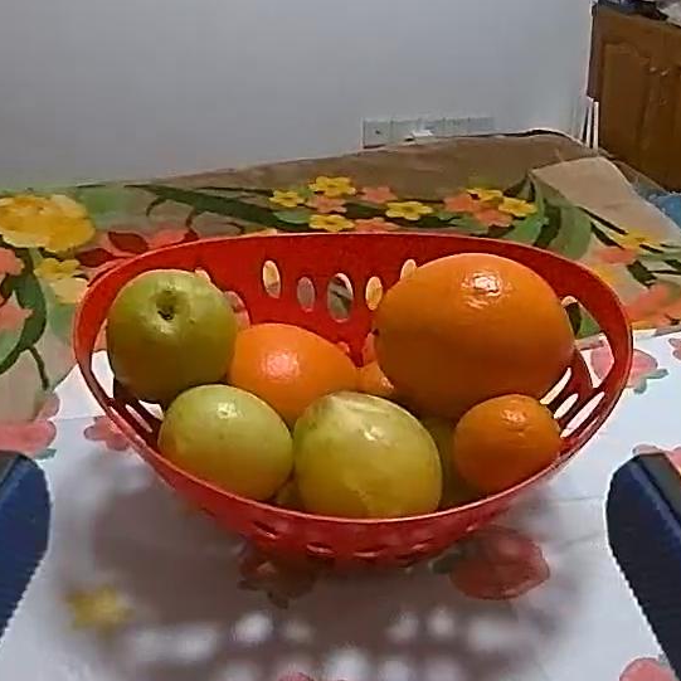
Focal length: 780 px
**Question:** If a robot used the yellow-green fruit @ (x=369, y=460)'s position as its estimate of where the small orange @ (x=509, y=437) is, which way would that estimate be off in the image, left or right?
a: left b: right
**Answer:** a

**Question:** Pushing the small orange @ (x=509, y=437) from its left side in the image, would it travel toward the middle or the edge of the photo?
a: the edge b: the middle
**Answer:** a

